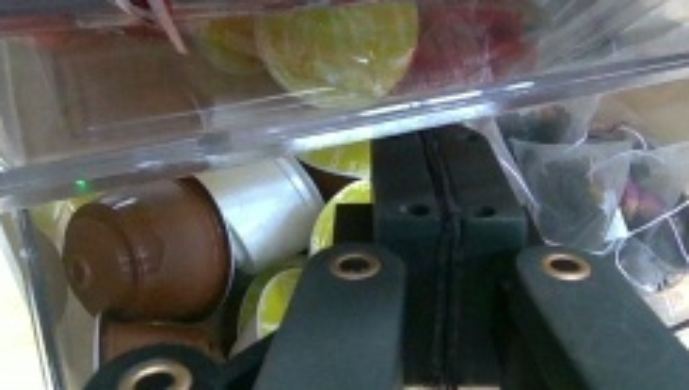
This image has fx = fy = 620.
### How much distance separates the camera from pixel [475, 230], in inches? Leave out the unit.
3.3

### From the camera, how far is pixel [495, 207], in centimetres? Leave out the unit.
8.6

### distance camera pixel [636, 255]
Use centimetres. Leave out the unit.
23.3

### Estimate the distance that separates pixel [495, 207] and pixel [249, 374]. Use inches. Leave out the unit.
1.6

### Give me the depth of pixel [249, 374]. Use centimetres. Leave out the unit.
6.6

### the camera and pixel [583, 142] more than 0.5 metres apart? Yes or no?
no

